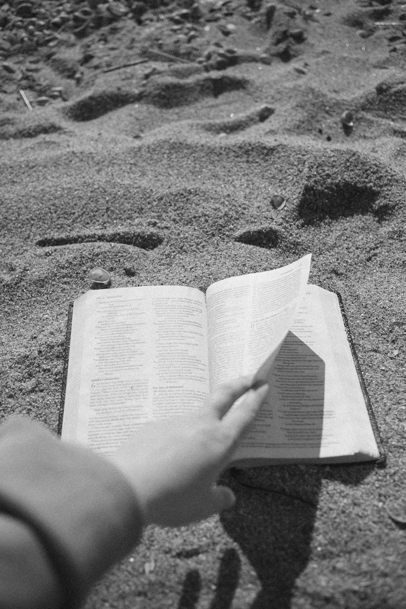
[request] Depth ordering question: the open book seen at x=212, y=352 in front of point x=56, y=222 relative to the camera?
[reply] yes
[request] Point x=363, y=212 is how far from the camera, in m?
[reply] 0.981 m
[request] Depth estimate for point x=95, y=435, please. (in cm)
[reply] 74.3 cm
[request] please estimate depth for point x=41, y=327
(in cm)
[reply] 86.0 cm
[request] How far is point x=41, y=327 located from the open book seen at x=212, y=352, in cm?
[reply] 19.2 cm
